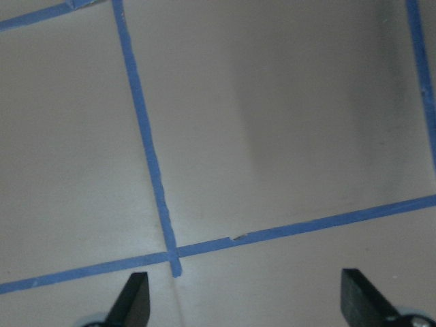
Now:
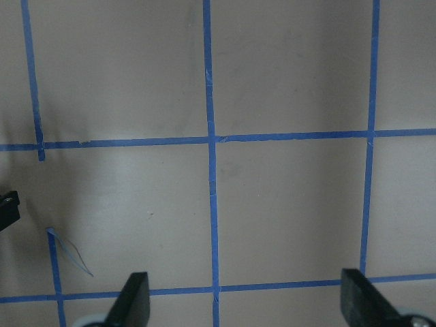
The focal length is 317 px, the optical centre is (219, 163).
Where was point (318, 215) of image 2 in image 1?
out of view
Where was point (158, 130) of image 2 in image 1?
[354, 198]
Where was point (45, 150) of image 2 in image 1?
[182, 259]
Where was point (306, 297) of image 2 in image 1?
out of view
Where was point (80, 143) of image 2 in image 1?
[233, 239]
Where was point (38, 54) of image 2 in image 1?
[154, 117]
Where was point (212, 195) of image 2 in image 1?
out of view
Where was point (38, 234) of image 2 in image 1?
out of view
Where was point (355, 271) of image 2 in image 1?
on the gripper
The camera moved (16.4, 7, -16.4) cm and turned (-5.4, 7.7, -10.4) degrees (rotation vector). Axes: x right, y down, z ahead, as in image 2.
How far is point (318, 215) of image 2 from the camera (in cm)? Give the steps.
In image 1: out of view, so can't triangulate
Depth ≈ 49.4 cm
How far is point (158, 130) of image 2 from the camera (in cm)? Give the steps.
In image 1: (354, 198)
Lens distortion: small
With the camera's turn undone = (354, 198) rotated by (5.4, -7.7, 10.4) degrees = (300, 186)
Shift in x = 300 - 158 = 142 px
Pixels from centre = 300 - 219 = 81 px
Depth = (focal length * move right - pixels from centre * move ahead) / shift = (317 * 16.4 - 81 * (-16.4)) / 142 = (5198.8 - (-1328.4)) / 142 = 6527.2 / 142 = 46.0 cm
